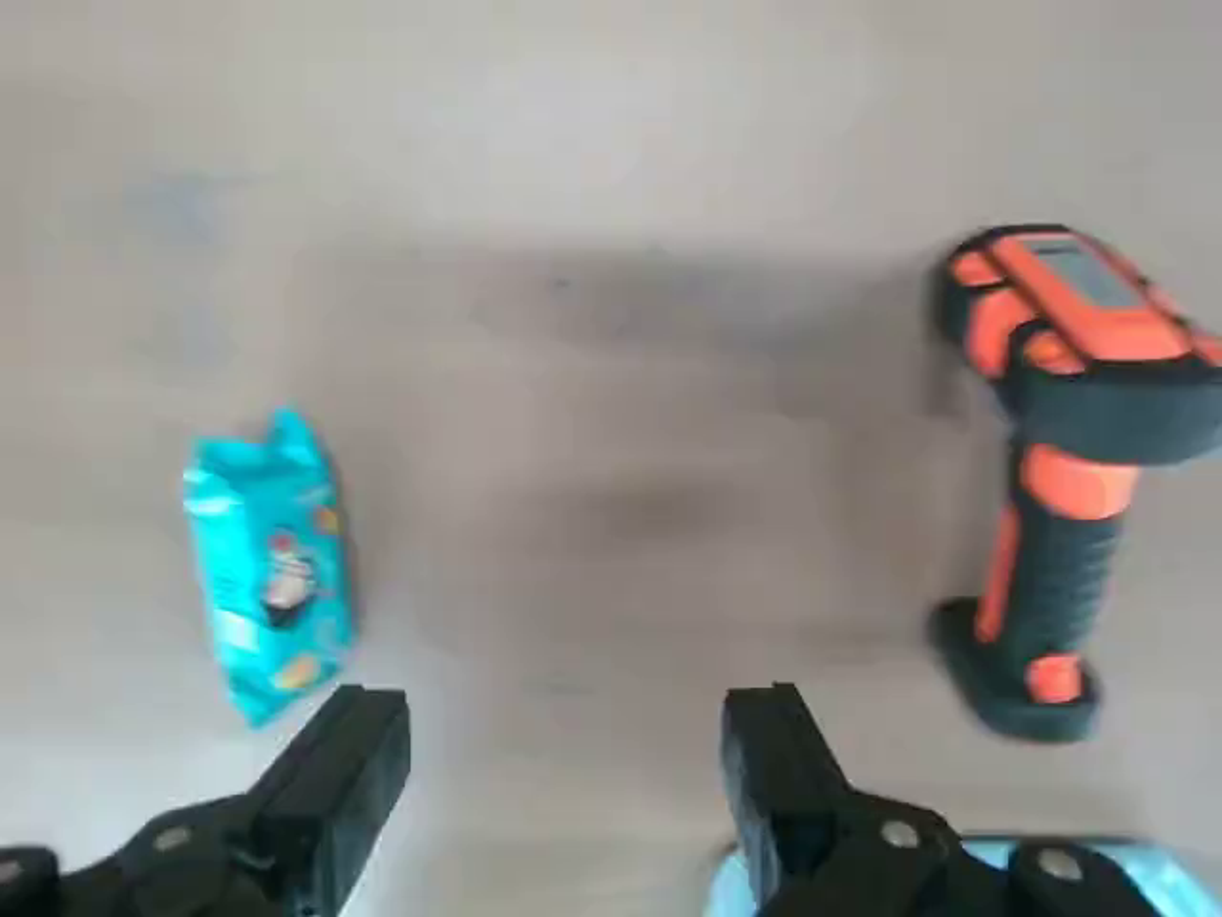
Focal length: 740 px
width (the teal chip packet near (260, 501)) = 2.2 inches
depth reading for the teal chip packet near (260, 501) = 11.3 inches
